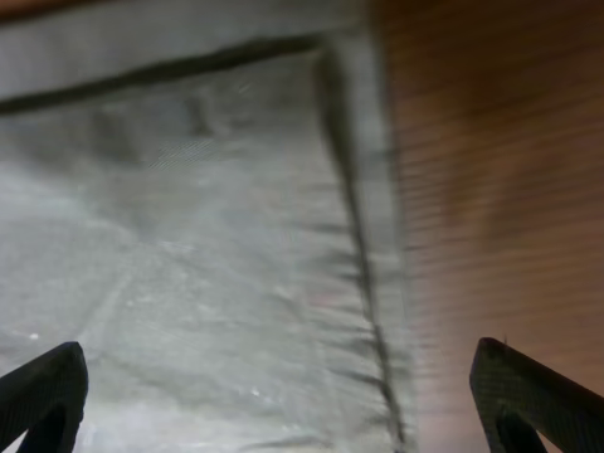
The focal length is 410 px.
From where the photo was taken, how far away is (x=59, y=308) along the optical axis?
0.13 meters

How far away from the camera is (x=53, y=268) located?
123 millimetres

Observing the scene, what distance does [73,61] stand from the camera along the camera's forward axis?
0.286ft

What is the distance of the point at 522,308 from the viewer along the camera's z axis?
12.6cm

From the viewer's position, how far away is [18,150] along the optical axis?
100mm

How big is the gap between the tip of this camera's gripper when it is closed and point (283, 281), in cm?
3.3

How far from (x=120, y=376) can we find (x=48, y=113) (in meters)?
0.10

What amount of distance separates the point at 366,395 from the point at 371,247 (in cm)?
7.0

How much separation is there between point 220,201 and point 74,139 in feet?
0.13

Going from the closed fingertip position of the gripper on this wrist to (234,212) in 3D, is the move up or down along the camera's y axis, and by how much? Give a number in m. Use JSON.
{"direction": "up", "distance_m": 0.038}

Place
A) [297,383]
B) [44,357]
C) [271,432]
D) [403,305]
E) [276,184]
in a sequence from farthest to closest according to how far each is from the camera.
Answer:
[271,432] → [297,383] → [403,305] → [276,184] → [44,357]

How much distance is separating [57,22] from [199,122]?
36 millimetres

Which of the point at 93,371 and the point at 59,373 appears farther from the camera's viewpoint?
the point at 93,371

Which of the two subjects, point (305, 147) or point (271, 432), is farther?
point (271, 432)

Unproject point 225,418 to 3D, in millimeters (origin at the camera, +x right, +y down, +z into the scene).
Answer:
(-32, 80, 168)

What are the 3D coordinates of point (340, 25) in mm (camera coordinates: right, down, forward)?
(8, -41, 83)

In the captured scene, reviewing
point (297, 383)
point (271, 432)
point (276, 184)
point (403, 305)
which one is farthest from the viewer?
point (271, 432)

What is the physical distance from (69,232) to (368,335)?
9.7cm

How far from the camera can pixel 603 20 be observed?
3.20 inches

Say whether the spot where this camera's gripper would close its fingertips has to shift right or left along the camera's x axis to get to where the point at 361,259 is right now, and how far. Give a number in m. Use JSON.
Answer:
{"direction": "right", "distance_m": 0.023}

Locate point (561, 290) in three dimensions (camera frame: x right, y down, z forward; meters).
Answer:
(0.074, 0.018, 0.121)

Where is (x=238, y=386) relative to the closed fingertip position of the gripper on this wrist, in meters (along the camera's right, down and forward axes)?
(-0.018, 0.027, 0.060)

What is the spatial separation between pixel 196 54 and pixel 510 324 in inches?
4.64

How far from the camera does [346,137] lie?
0.316 feet

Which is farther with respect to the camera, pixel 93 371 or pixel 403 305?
pixel 93 371

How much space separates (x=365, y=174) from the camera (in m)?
0.10

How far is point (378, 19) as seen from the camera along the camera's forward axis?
0.268 ft
